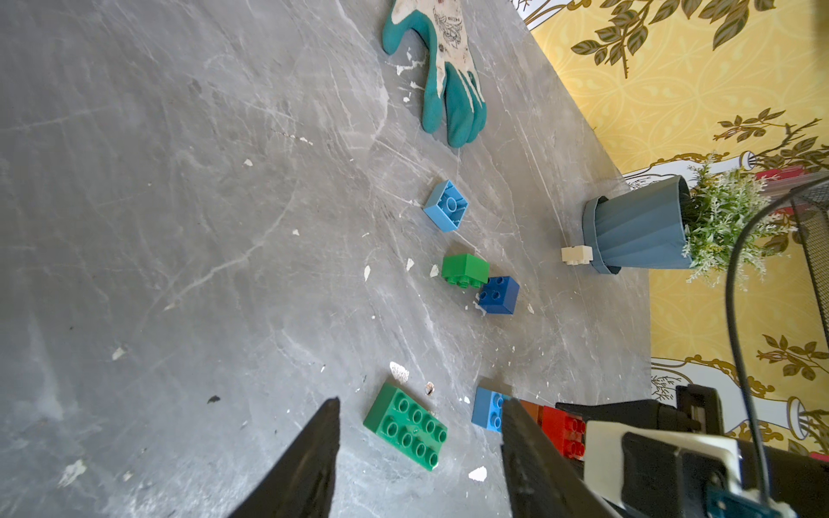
As the camera sees it, how much left or right, up or down, and forward or back does the green square brick at (465,270) need to travel to get to the white brick at (576,255)?
19.1 cm to the right, 0.9 cm up, 16.8 cm forward
To back off from the light blue square brick at (446,211), should the gripper slide right or left?
left
After the gripper moves 7 cm in its pointing direction, are the fingertips beyond the point level with the dark blue square brick at (498,295)? Return a boolean.
false
Quick one: in the image, is the dark blue square brick at (498,295) down or up from the light blue square brick at (446,211)?
down
Does a forward translation of 40 cm leave the gripper's fingertips short of the point level with the light blue square brick at (446,211)? Return a boolean.
false
which way to slide the dark blue square brick at (498,295) so it lines up with the gripper, left or right in the photo?
left
